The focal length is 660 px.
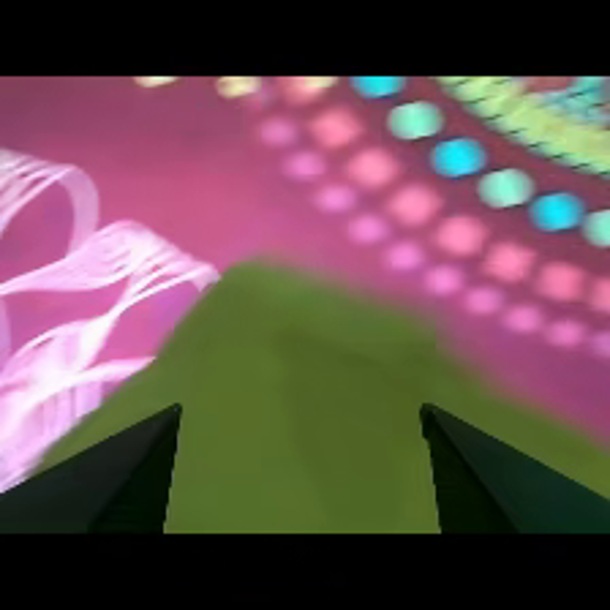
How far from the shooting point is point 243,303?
14.40 inches

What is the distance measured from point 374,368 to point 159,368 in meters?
0.118

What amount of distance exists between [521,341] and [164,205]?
21.5cm

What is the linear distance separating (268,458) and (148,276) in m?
0.121

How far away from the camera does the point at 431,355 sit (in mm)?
361

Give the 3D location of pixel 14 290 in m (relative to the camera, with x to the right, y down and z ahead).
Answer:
(-0.151, -0.014, 0.366)

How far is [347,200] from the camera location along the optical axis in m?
0.377

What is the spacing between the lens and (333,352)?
361 mm

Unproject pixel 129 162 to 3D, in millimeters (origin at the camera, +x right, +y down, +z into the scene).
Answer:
(-90, -89, 379)

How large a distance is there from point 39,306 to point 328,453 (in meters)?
0.179

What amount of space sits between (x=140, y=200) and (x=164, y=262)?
0.040 metres

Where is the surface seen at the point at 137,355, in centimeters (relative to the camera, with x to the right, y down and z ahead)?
(-8.1, 2.2, 36.0)

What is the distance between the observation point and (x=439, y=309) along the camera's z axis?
36.6cm

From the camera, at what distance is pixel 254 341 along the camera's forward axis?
36.2 cm

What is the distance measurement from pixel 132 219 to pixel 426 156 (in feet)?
0.572

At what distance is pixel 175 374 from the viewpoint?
0.358 m

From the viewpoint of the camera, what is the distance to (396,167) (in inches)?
15.00

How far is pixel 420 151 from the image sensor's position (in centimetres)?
38.3
